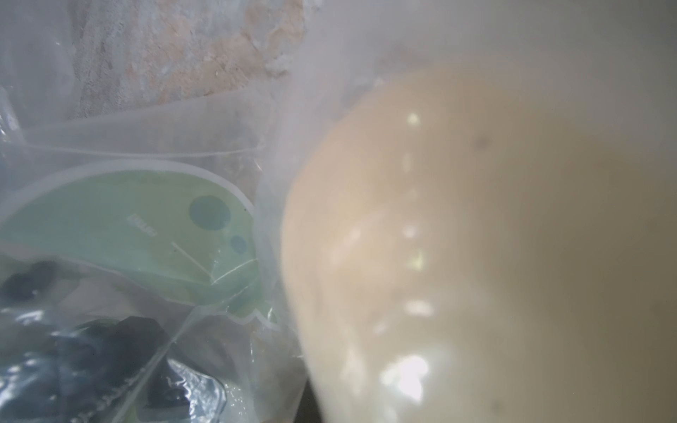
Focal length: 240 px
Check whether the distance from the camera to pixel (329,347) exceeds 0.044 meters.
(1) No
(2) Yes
2

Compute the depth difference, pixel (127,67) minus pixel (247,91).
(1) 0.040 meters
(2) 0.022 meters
1

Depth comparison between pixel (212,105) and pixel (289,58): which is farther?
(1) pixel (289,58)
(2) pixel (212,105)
2

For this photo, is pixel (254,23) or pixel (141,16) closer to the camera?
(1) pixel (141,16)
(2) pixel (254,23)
2

